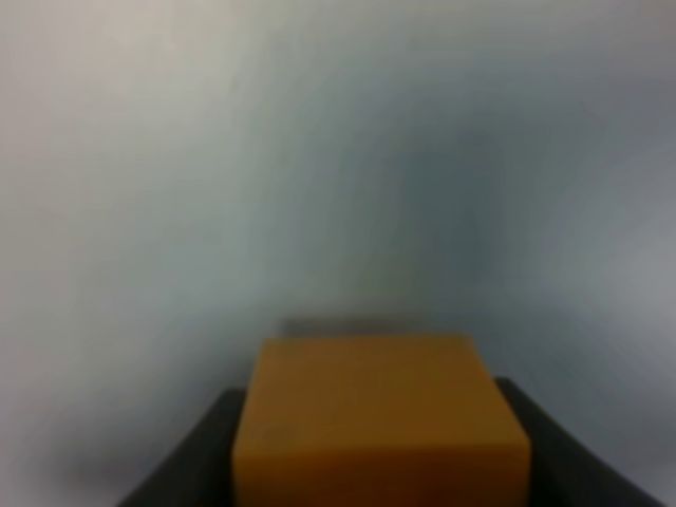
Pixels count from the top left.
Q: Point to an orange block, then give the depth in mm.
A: (380, 424), 101 mm
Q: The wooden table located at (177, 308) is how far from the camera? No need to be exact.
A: The camera can't see the wooden table from here.
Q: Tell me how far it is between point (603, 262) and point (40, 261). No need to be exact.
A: Approximately 120 mm.
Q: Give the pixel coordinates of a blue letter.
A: I don't see a blue letter.
